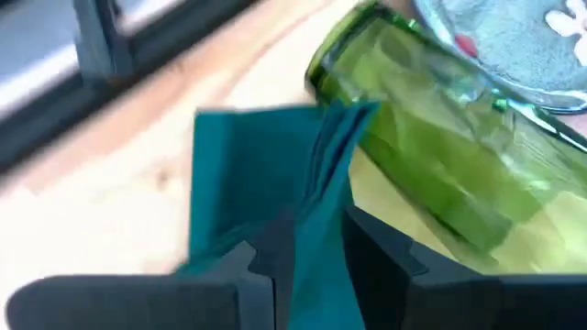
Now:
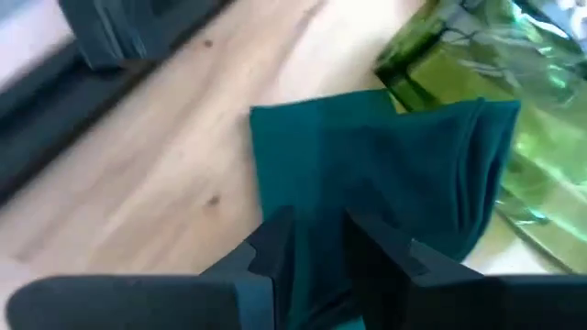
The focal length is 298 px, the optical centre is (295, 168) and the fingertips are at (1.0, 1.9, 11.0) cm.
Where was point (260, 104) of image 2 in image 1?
[209, 113]
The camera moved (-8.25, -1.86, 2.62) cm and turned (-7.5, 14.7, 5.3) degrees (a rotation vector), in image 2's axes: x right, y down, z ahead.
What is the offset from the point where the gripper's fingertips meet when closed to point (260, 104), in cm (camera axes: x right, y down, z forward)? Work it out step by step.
Match in image 1: (209, 113)
Lens distortion: small
Without the rotation = (209, 113) rotated by (7.5, -14.7, -5.3) degrees = (105, 75)
Parallax in x = 105 - 260 = -155 px
Pixels from centre = 105 - 295 = -190 px
Depth = (focal length · move right - pixels from centre · move ahead) / parallax = (298 · (-8.25) - (-190) · 2.62) / (-155) = (-2458.5 - (-497.8)) / (-155) = -1960.7 / (-155) = 12.6 cm
Right of the camera = (x - centre x) · depth / focal length = (260 - 295) · 12.6 / 298 = -1.5 cm
Down from the camera = (y - centre y) · depth / focal length = (104 - 168) · 12.6 / 298 = -2.7 cm
From the fingertips = (right, down, depth) - fingertips = (-1.5, -2.7, 12.6) - (1.0, 1.9, 11.0) = (-2.5, -4.6, 1.6) cm
Is that point where the fingertips would close? no
